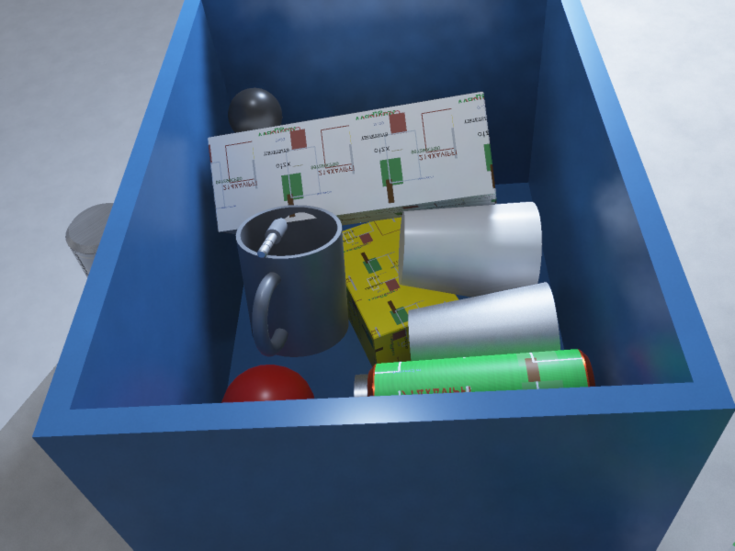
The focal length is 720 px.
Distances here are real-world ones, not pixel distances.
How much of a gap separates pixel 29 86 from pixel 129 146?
1.838ft

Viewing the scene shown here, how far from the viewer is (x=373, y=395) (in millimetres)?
430

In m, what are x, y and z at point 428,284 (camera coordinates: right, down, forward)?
(0.045, 0.006, 0.534)

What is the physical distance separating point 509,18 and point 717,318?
11.72 inches

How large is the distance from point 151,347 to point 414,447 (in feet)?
0.61

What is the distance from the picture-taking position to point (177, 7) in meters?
2.68

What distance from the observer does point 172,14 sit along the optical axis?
2654 mm

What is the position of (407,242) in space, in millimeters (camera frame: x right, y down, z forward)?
(29, -24, 521)

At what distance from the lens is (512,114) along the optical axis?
652 millimetres

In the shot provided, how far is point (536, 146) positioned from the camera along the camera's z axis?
0.66m

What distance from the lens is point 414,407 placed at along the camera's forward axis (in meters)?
0.31

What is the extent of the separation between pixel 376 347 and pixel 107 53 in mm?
2324

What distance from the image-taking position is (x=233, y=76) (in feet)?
2.05

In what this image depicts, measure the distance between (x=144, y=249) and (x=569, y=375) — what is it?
0.851ft

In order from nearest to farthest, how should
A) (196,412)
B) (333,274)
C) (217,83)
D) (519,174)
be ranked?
(196,412), (333,274), (217,83), (519,174)

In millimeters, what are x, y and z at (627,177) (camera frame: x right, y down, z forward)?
(141, -53, 390)

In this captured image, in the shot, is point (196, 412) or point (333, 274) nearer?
point (196, 412)

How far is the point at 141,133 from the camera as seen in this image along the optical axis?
45.8 centimetres

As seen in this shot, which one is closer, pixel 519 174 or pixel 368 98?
pixel 368 98

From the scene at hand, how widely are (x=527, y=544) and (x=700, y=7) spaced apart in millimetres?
767

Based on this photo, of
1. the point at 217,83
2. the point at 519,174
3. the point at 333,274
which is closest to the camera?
the point at 333,274

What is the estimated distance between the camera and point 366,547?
41.1 cm
